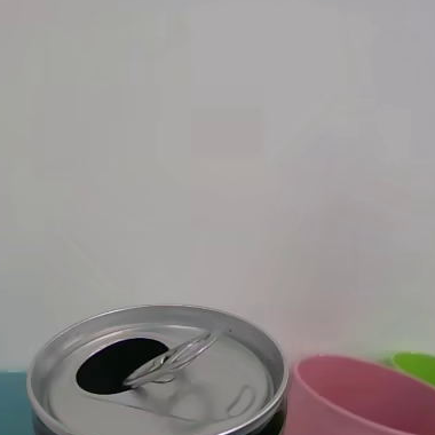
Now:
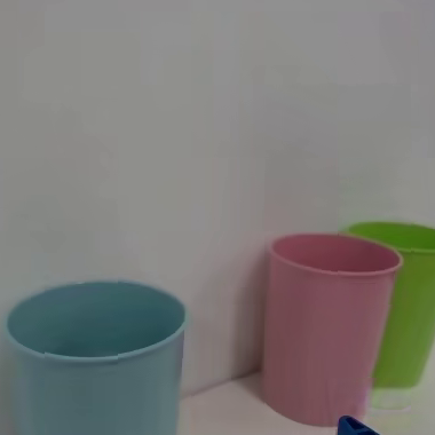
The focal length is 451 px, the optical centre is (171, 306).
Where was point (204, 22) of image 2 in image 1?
[267, 80]
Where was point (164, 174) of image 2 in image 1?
[176, 255]
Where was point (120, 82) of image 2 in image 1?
[143, 126]
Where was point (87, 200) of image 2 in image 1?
[63, 267]
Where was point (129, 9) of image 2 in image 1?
[176, 40]
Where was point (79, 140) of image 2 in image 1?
[70, 186]
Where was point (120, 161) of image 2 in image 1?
[121, 226]
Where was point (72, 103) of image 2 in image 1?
[71, 136]
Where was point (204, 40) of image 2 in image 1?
[262, 102]
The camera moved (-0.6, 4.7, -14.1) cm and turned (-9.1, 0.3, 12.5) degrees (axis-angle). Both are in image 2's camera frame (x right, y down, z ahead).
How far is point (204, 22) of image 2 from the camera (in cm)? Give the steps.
In image 1: (267, 80)
Lens distortion: small
Without the rotation = (267, 80) rotated by (9.1, -0.3, -12.5) degrees = (210, -35)
Shift in y = -35 - 22 = -57 px
Pixels from centre = -35 - 306 = -341 px
Depth = (focal length · move down - pixels from centre · move ahead) / shift = (451 · 4.7 - (-341) · (-14.1)) / (-57) = (2119.7 - 4808.1) / (-57) = -2688.4 / (-57) = 47.2 cm
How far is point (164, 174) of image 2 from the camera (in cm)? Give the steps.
In image 1: (176, 255)
Lens distortion: small
Without the rotation = (176, 255) rotated by (9.1, -0.3, -12.5) degrees = (154, 181)
Shift in x = 154 - 164 = -10 px
Pixels from centre = 154 - 171 = -17 px
Depth = (focal length · move right - pixels from centre · move ahead) / shift = (451 · (-0.6) - (-17) · (-14.1)) / (-10) = (-270.6 - 239.7) / (-10) = -510.3 / (-10) = 51.0 cm
